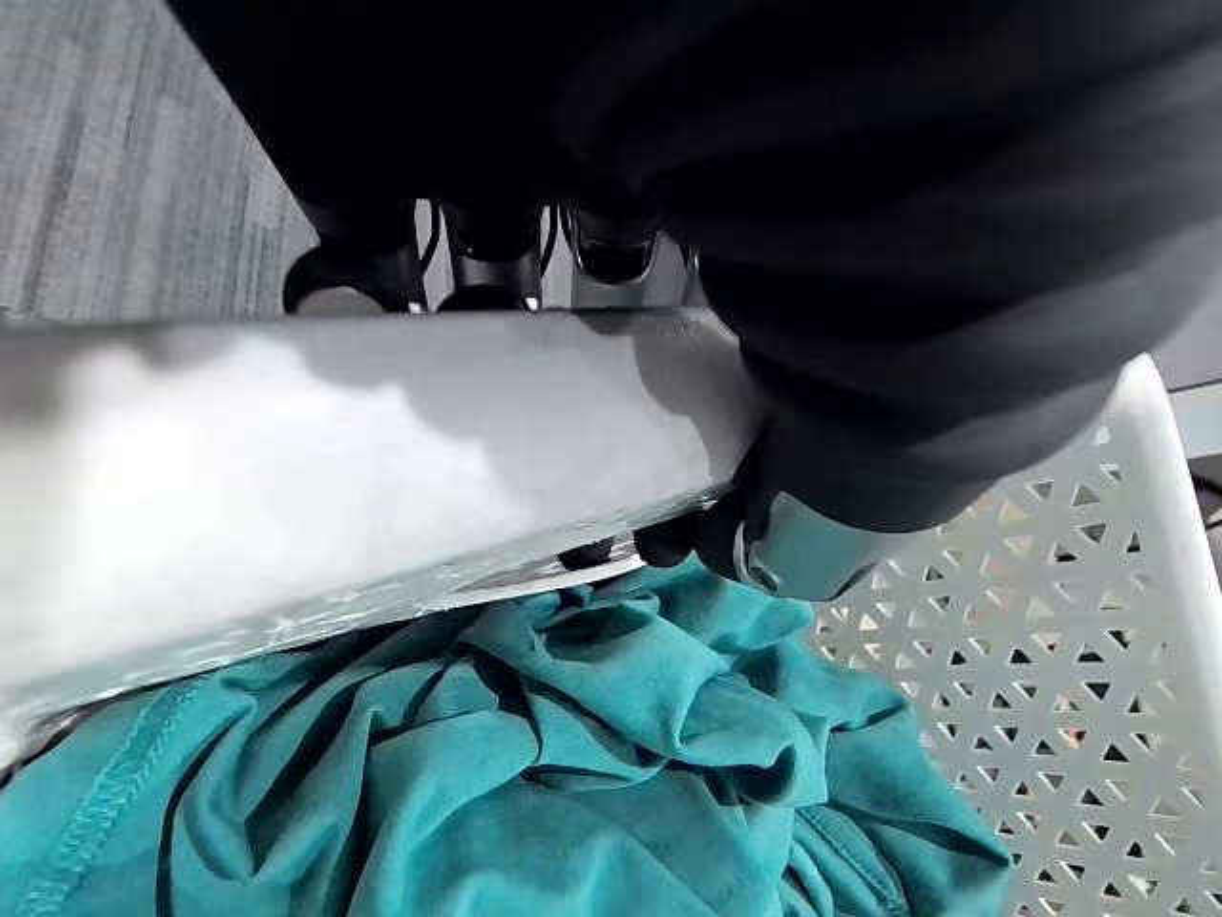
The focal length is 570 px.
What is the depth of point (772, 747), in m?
0.131
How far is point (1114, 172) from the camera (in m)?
0.040
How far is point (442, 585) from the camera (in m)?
0.074
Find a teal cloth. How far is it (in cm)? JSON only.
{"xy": [631, 746], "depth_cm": 12.4}
